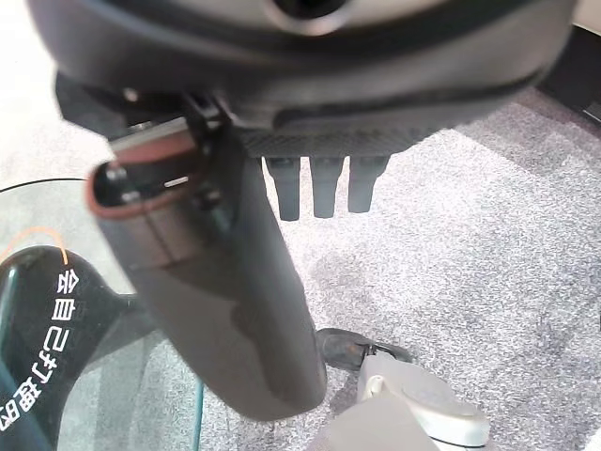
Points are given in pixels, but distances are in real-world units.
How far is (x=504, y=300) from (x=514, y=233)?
0.420 ft

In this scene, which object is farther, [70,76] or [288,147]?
[288,147]

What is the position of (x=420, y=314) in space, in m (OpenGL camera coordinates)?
(0.222, -0.146, -0.525)

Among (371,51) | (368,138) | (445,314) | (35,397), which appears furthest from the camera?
(445,314)

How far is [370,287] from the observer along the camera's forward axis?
1.801ft

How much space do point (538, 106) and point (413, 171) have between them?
0.996 feet

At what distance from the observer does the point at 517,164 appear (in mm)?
572

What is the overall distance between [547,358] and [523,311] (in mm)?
81

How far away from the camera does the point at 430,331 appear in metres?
0.516

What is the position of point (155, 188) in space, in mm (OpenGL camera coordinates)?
(-25, 8, -49)

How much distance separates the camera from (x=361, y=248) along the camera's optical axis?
57.4cm

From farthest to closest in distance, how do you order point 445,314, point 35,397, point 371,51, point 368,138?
point 445,314 → point 35,397 → point 368,138 → point 371,51

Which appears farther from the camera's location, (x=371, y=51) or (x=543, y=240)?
(x=543, y=240)

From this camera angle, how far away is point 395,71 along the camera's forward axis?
0.047 m

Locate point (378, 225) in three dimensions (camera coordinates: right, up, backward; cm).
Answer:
(16.2, 2.0, -58.2)

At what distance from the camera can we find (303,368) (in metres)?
0.078

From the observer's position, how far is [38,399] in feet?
0.861

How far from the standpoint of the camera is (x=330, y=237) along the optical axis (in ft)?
1.944

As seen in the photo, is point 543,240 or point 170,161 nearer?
point 170,161

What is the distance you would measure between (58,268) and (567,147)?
875 mm

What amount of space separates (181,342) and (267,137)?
50mm

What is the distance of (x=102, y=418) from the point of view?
0.610 m

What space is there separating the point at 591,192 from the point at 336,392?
61.4cm
